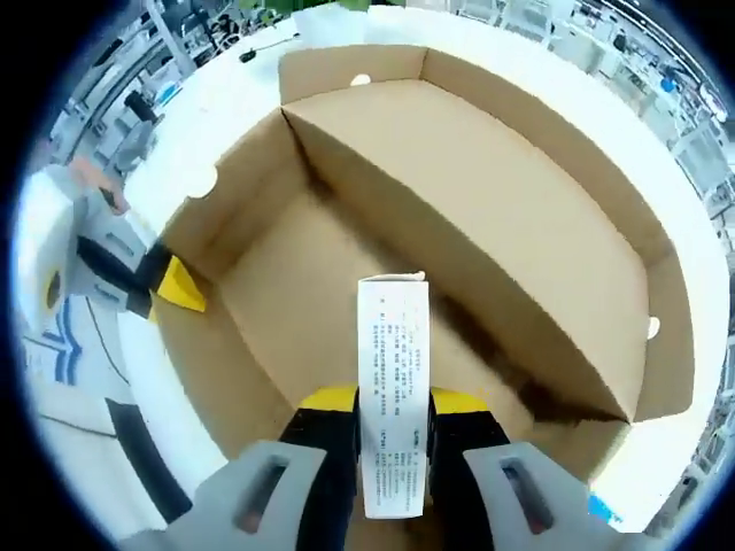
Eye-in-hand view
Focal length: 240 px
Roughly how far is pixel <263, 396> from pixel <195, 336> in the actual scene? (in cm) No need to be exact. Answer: It comes to 7 centimetres.
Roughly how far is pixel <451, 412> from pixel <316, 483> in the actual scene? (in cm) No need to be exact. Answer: It comes to 6 centimetres.
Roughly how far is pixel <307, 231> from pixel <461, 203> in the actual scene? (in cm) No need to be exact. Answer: It comes to 14 centimetres.
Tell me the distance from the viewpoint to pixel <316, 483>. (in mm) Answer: 44 millimetres.
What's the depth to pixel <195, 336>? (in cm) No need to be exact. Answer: Maybe 13 centimetres.
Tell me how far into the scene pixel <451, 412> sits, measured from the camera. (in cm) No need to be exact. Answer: 8 centimetres, roughly.
